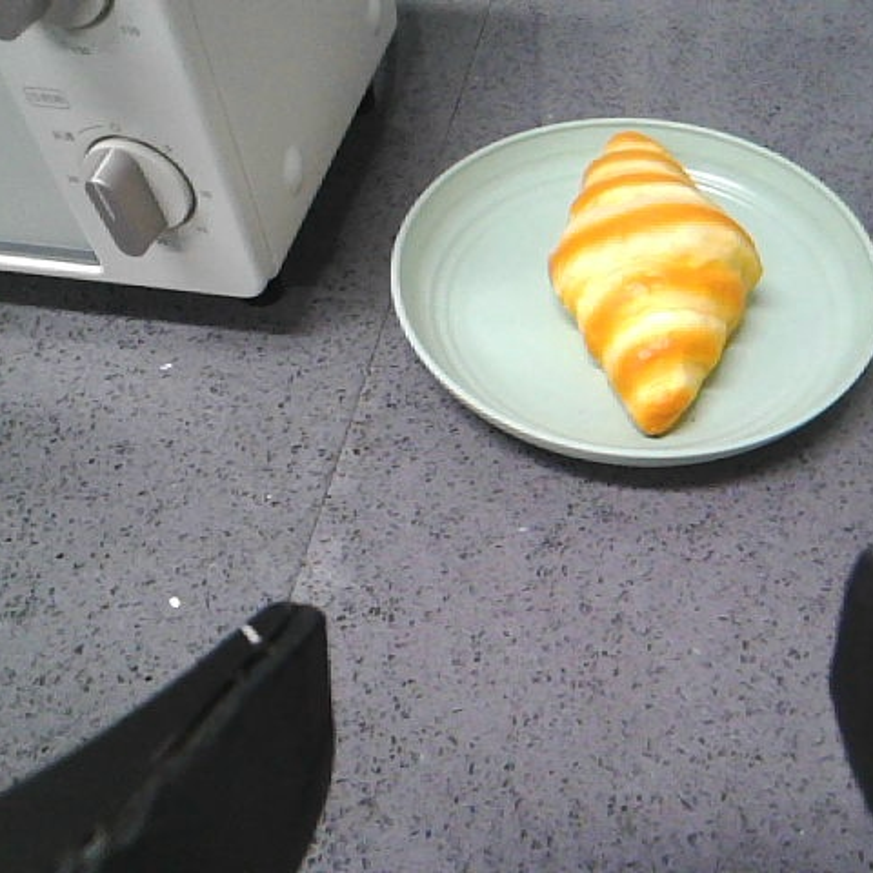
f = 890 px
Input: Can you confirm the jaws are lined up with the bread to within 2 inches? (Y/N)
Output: Y
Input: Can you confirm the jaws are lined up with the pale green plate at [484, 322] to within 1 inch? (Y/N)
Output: N
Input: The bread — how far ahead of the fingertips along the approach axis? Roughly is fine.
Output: 9 inches
